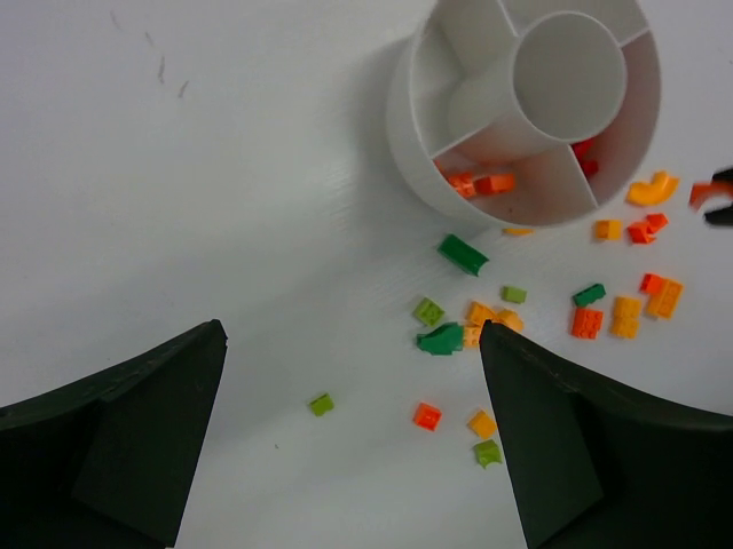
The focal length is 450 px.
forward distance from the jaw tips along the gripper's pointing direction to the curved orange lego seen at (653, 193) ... 19.7 centimeters
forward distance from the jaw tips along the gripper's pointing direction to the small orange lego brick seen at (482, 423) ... 5.5 centimeters
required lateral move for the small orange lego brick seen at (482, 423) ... right
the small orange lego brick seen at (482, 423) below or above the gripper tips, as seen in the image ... below
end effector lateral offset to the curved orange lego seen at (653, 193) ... right by 23.6 centimeters
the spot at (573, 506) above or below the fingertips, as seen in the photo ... below
